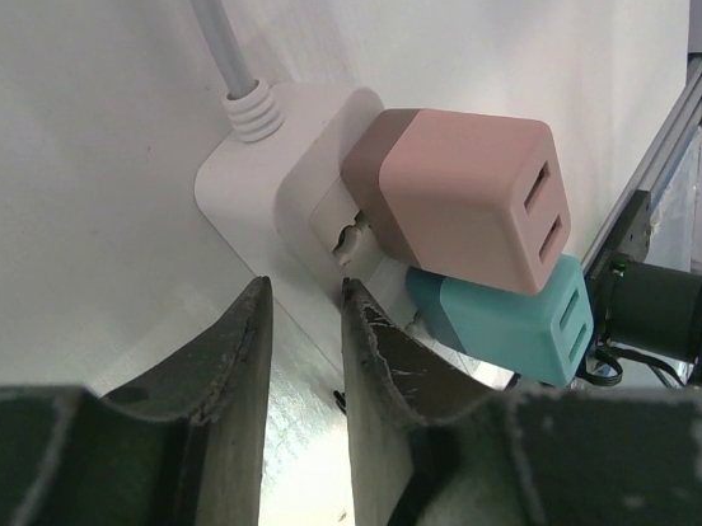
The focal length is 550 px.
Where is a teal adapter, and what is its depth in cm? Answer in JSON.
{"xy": [514, 323], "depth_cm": 14.5}
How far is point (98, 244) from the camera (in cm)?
12.8
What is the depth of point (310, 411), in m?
0.196
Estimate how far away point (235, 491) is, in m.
0.074
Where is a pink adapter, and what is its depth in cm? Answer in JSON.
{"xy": [463, 202], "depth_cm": 11.9}
